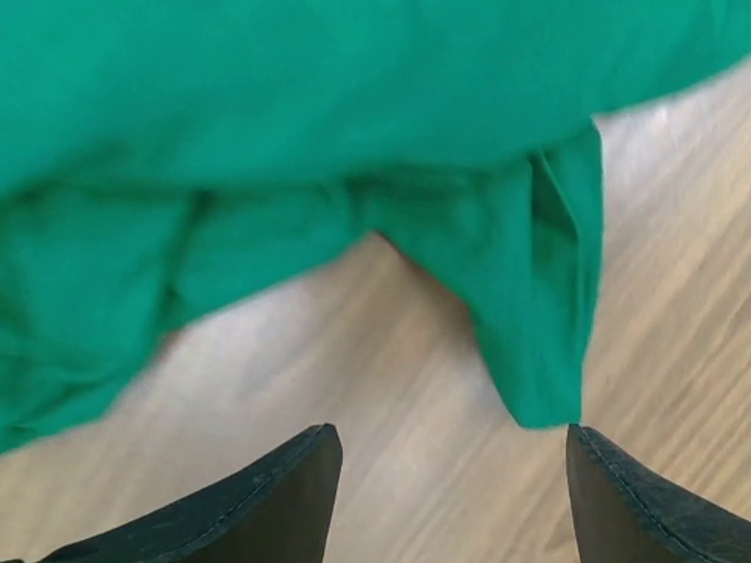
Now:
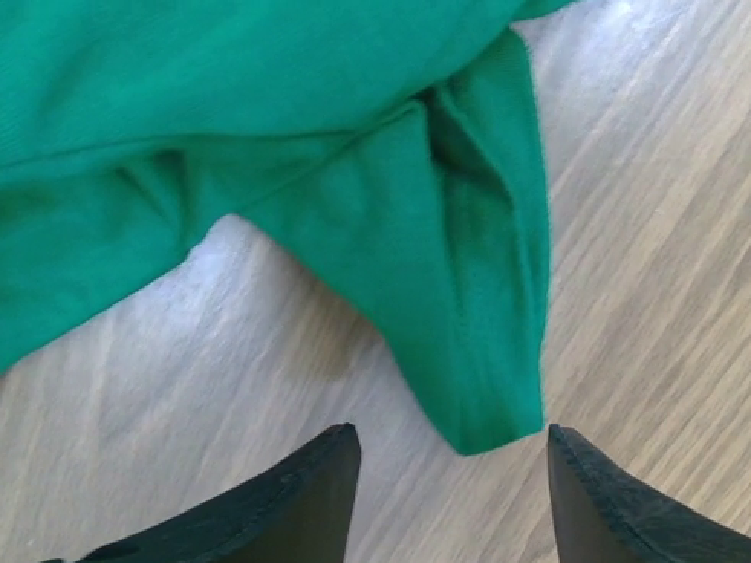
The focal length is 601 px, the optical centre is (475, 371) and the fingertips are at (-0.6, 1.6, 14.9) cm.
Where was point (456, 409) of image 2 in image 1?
[521, 392]
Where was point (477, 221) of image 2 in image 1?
[549, 253]
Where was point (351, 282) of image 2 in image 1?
[461, 281]
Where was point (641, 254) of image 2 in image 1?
[665, 293]
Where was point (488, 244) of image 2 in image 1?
[555, 270]
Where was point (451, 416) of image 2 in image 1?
[517, 397]
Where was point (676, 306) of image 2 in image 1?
[689, 337]
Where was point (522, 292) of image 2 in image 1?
[576, 310]
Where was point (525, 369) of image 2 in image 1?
[571, 371]
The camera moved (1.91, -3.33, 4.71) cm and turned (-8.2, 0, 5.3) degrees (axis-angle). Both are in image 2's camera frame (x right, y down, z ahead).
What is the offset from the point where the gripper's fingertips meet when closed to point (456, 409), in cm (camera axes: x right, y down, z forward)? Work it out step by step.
In image 1: (521, 392)
Lens distortion: small
Without the rotation = (521, 392) rotated by (8.2, 0, -5.3) degrees = (519, 301)
Parallax in y = 301 - 409 = -108 px
Pixels from centre = 301 - 371 = -70 px
Depth = (focal length × move down - pixels from centre × move ahead) / parallax = (601 × (-3.33) - (-70) × 4.71) / (-108) = (-2001.33 - (-329.7)) / (-108) = -1671.63 / (-108) = 15.5 cm
Right of the camera = (x - centre x) × depth / focal length = (456 - 475) × 15.5 / 601 = -0.5 cm
Down from the camera = (y - centre y) × depth / focal length = (409 - 371) × 15.5 / 601 = 1.0 cm
From the fingertips = (right, down, depth) - fingertips = (-0.5, 1.0, 15.5) - (-0.6, 1.6, 14.9) = (0.1, -0.6, 0.6) cm
Would the fingertips close on that exact spot? maybe
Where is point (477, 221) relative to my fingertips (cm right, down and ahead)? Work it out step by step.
In image 1: (549, 253)
Lens distortion: small
Without the rotation = (549, 253) rotated by (8.2, 0, -5.3) degrees = (536, 154)
Parallax in y = 154 - 221 = -67 px
Pixels from centre = 154 - 371 = -217 px
Depth = (focal length × move down - pixels from centre × move ahead) / parallax = (601 × (-3.33) - (-217) × 4.71) / (-67) = (-2001.33 - (-1022.07)) / (-67) = -979.26 / (-67) = 14.6 cm
Right of the camera = (x - centre x) × depth / focal length = (477 - 475) × 14.6 / 601 = 0.0 cm
Down from the camera = (y - centre y) × depth / focal length = (221 - 371) × 14.6 / 601 = -3.6 cm
From the fingertips = (right, down, depth) - fingertips = (0.0, -3.6, 14.6) - (-0.6, 1.6, 14.9) = (0.6, -5.2, -0.3) cm
Would the fingertips close on that exact spot? no
